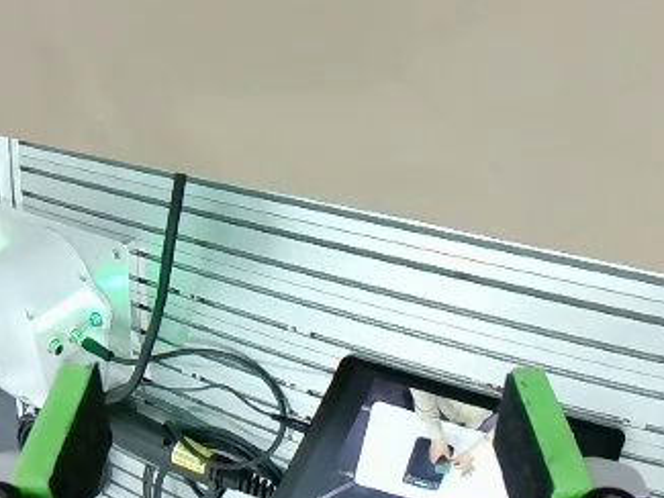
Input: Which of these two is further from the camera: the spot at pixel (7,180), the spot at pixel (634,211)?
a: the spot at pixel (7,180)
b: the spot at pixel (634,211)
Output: a: the spot at pixel (7,180)
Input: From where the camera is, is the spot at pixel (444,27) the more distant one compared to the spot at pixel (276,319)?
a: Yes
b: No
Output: b: No
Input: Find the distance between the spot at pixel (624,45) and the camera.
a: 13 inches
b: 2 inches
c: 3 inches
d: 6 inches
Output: a: 13 inches
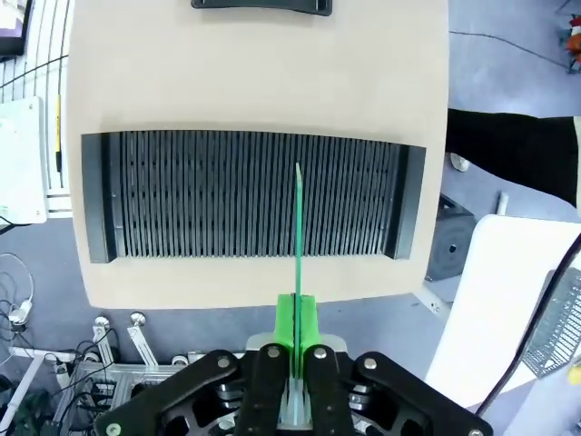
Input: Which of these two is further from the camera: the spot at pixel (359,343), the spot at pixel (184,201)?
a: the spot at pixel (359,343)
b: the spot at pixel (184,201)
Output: a: the spot at pixel (359,343)
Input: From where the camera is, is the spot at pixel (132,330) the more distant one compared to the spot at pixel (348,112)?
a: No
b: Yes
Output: b: Yes
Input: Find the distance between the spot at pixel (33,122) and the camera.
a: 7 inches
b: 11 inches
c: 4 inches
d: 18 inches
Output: d: 18 inches
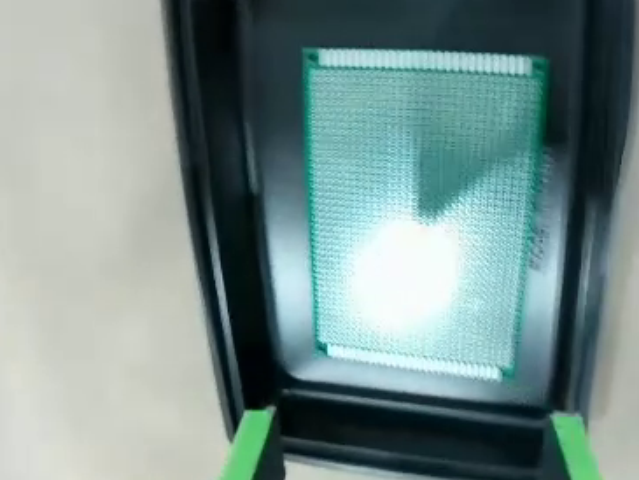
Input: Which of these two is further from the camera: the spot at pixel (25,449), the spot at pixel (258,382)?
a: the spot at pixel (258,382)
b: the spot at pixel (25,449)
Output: b: the spot at pixel (25,449)
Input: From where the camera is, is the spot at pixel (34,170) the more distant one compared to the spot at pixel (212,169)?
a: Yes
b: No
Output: a: Yes
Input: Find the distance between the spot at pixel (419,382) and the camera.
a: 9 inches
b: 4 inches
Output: a: 9 inches
